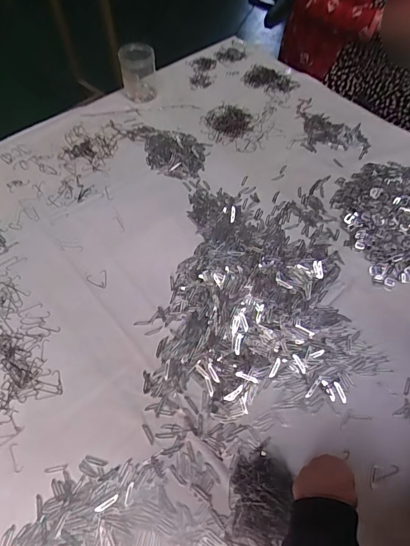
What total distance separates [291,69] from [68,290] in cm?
89.1

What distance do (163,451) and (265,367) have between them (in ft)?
0.670

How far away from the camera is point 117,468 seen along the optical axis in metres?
0.560

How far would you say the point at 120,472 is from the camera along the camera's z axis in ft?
1.823

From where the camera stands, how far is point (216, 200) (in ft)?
2.752

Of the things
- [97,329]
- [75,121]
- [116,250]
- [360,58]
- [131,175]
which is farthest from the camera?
[360,58]

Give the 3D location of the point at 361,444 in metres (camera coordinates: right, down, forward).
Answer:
(0.234, 0.257, 0.579)

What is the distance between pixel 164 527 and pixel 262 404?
0.217 metres

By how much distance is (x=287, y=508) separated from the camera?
1.621 feet

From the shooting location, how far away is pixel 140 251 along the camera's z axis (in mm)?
768

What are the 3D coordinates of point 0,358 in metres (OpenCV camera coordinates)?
(-0.345, 0.145, 0.651)

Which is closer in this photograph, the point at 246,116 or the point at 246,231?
the point at 246,231

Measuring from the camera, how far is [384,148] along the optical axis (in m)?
0.927

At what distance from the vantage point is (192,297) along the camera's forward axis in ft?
2.292

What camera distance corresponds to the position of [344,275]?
2.396 ft

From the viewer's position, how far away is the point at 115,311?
698mm

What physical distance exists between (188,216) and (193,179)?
0.346 ft

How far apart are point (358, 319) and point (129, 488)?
458 millimetres

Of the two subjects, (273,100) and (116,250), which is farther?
(273,100)

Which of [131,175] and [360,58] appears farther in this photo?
[360,58]

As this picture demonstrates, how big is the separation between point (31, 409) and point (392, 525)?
54.6 cm

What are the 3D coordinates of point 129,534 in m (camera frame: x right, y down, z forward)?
(-0.101, 0.349, 0.516)

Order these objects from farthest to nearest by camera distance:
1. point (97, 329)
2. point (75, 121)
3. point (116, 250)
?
point (75, 121) > point (116, 250) > point (97, 329)
